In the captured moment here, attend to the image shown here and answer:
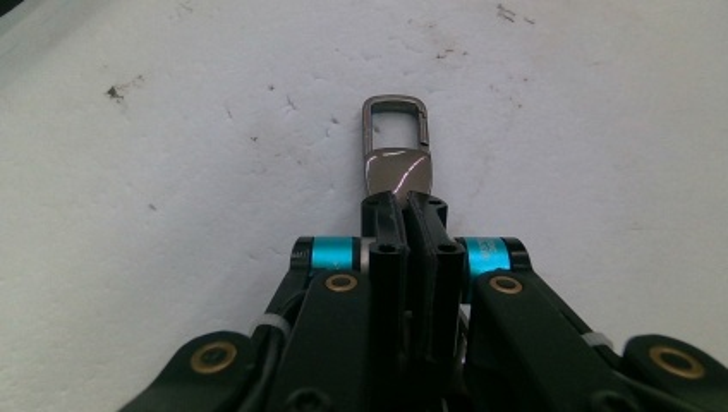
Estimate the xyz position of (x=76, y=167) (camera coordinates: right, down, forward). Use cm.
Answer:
(-9.2, -1.2, 11.8)

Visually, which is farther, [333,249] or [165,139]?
[165,139]

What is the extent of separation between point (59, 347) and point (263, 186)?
0.237 ft

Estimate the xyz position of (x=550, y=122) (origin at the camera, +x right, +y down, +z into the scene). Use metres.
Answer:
(0.068, -0.030, 0.135)

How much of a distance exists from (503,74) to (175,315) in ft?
0.454

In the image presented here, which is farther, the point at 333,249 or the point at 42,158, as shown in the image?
the point at 42,158

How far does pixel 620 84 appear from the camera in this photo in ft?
0.467

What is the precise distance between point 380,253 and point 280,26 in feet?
0.346

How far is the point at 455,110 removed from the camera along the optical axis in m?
0.134

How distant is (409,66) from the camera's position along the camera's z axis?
0.452 ft

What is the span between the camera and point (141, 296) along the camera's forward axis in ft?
0.357

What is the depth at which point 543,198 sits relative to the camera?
0.126 metres

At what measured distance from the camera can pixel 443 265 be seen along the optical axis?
75mm

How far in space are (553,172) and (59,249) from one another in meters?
0.160

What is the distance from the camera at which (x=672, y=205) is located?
0.129 meters

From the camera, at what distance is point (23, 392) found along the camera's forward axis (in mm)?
100

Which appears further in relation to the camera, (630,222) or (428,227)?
(630,222)
